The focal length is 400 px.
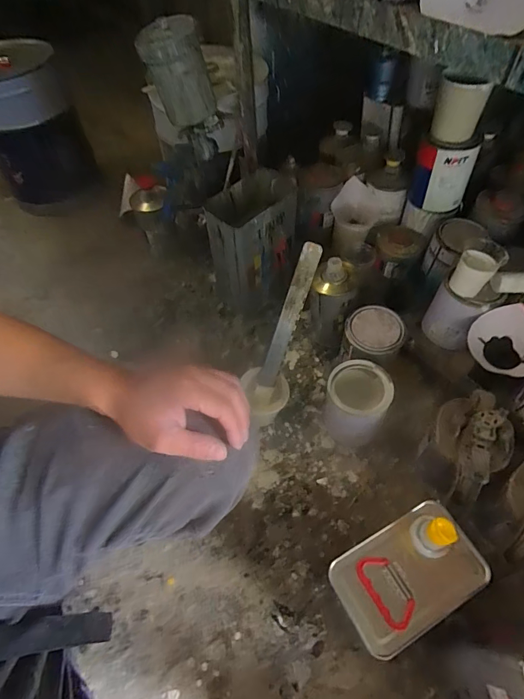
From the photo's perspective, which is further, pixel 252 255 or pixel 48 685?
pixel 252 255

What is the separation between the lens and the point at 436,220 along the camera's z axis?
0.829 meters

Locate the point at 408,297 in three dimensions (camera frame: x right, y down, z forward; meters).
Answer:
(0.309, -0.107, 0.841)

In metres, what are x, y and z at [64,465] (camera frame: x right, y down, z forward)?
(-0.195, 0.115, 0.394)

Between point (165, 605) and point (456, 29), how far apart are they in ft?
2.758

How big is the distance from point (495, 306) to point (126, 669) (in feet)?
2.650

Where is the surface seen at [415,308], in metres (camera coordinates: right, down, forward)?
(0.320, -0.084, 0.833)

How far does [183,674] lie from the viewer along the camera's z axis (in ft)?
1.835

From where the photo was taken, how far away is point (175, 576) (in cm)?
63.3

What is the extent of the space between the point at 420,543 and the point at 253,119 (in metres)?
0.796

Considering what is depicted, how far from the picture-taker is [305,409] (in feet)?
2.559

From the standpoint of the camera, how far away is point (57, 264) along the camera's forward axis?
102.4cm

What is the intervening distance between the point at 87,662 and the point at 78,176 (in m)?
1.120

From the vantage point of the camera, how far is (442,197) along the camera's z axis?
2.595 ft

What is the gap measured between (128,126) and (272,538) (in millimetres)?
1490

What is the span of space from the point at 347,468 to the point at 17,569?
0.509 m

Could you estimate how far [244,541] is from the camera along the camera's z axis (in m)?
0.653

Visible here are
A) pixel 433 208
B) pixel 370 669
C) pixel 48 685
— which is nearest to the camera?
pixel 48 685

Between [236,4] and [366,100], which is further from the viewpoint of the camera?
[366,100]

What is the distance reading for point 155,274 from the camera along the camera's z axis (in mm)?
991

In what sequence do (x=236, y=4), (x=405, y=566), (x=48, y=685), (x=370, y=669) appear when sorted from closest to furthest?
(x=48, y=685)
(x=405, y=566)
(x=370, y=669)
(x=236, y=4)

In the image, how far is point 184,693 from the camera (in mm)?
547

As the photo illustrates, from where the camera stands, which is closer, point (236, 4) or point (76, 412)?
point (76, 412)
